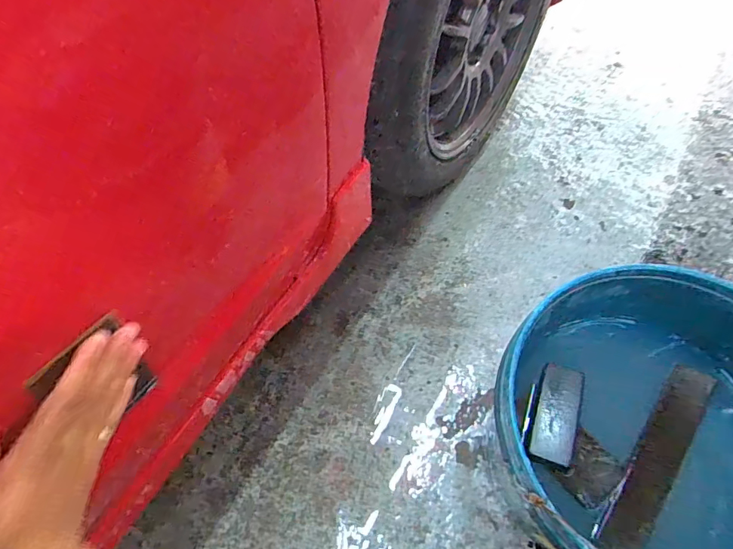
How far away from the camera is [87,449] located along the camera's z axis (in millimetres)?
346

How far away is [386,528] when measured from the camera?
0.671 m

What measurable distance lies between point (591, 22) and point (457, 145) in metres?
0.684

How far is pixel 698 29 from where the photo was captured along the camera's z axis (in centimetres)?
120.2

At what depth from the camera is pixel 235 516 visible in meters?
0.692

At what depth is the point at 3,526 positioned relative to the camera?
0.282m

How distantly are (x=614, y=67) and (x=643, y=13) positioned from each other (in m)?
0.258

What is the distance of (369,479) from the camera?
2.290 ft

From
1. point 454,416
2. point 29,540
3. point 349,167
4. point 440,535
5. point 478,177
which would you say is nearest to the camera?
point 29,540

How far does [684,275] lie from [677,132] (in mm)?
732

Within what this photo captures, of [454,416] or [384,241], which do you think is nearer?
[454,416]

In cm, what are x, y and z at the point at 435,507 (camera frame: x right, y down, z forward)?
(10.3, 34.5, 67.3)

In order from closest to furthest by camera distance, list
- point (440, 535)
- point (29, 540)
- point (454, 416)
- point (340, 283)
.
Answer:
point (29, 540)
point (440, 535)
point (454, 416)
point (340, 283)

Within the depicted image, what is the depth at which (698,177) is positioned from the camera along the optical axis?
3.149 ft

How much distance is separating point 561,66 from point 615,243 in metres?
0.542

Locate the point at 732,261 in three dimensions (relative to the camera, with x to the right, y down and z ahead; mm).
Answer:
(686, -24, 850)

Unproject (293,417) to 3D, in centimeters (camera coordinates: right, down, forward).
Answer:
(-12.0, 23.6, 75.5)

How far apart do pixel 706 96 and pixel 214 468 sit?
4.340ft

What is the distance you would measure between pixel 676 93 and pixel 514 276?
0.678 meters

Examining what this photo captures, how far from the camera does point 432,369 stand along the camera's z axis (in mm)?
767

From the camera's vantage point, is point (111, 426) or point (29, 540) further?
point (111, 426)

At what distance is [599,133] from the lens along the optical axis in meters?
1.022

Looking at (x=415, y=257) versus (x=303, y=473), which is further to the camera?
(x=415, y=257)
